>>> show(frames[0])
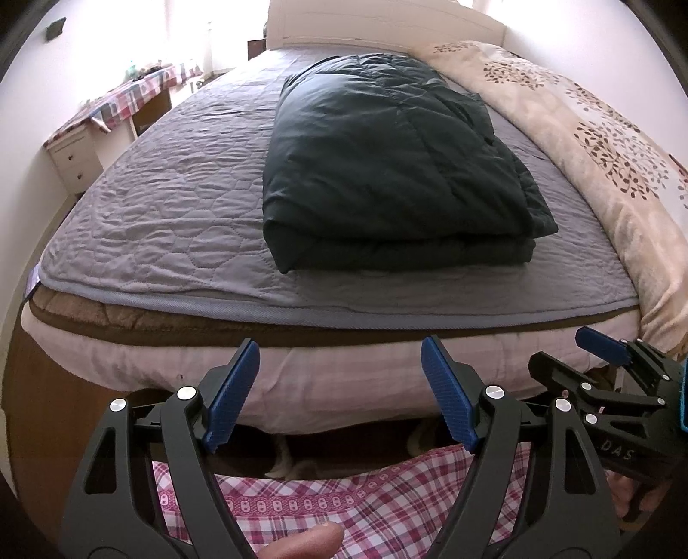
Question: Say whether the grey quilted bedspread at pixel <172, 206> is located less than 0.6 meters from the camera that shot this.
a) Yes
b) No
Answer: a)

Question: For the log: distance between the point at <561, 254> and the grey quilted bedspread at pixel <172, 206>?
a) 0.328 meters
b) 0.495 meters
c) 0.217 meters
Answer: b)

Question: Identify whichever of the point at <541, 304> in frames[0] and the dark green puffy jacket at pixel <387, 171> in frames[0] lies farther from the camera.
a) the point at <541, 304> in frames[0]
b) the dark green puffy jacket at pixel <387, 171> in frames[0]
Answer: a)

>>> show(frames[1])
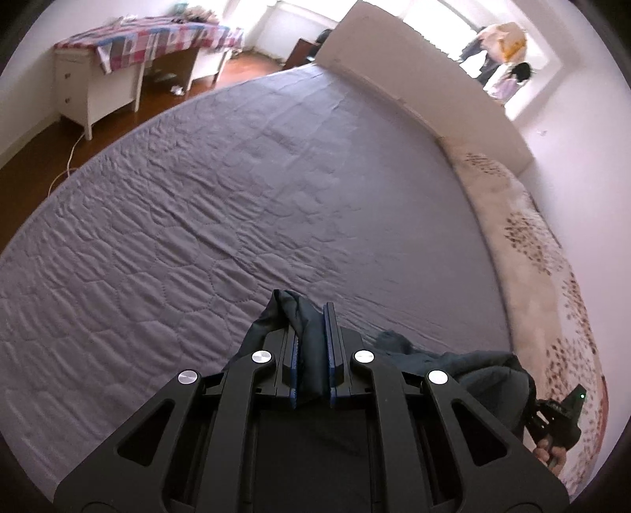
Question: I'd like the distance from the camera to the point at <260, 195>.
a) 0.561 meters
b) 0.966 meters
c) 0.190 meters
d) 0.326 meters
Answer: d)

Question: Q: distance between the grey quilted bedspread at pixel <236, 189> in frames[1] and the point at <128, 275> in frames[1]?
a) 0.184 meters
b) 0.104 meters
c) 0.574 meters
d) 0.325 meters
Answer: a)

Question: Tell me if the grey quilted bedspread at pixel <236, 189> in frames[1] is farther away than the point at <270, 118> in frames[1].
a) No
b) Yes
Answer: a)

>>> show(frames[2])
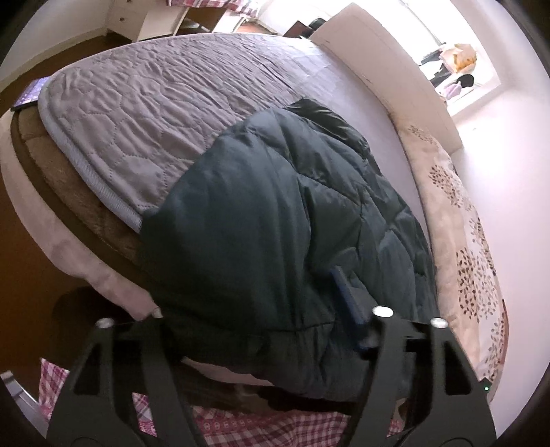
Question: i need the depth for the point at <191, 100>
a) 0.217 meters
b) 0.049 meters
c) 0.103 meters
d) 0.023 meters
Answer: a)

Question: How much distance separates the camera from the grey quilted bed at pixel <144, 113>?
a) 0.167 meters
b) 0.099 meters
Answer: a)

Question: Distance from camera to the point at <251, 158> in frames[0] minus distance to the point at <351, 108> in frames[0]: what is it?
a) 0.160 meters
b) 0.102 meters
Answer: a)

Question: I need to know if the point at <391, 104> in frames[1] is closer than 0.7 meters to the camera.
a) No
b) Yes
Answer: a)

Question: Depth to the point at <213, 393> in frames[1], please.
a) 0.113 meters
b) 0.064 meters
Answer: b)

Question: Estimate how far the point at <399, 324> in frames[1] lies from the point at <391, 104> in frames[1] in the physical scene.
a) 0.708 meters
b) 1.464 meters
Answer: b)

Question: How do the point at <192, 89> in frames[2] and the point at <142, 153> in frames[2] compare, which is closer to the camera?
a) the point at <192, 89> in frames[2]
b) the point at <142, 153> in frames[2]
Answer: b)

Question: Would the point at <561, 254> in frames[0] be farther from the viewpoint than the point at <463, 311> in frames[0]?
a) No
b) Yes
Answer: b)

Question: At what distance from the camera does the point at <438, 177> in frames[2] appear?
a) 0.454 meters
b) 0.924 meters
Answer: b)

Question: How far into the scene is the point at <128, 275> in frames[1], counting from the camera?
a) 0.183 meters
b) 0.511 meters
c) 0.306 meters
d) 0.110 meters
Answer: a)

